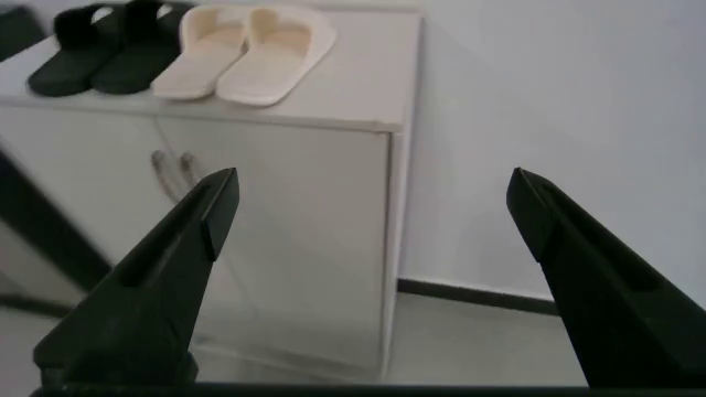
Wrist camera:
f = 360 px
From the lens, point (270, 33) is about 41 cm away.
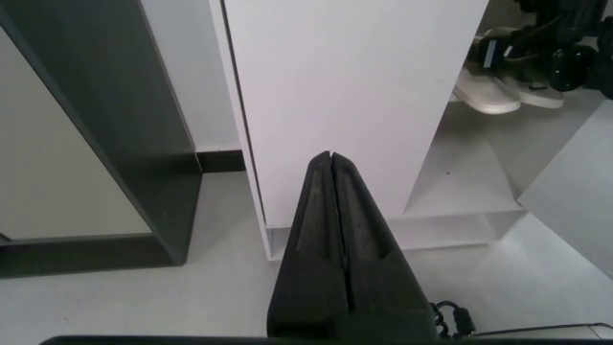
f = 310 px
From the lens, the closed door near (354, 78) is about 34 cm away.
